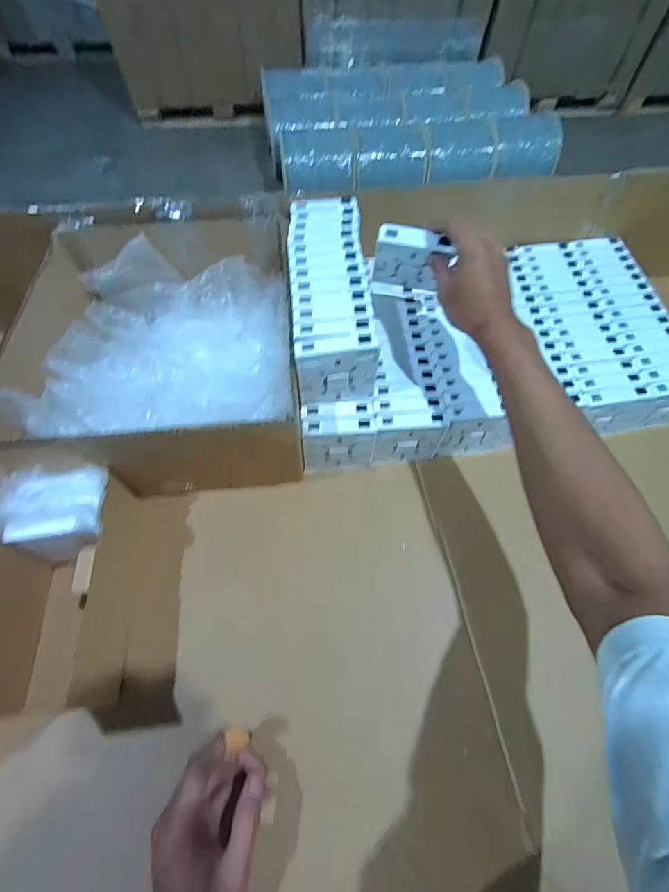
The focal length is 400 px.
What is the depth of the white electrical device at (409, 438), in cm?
50.0
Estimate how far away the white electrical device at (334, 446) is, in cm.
49.2
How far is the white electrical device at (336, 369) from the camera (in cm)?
44.2
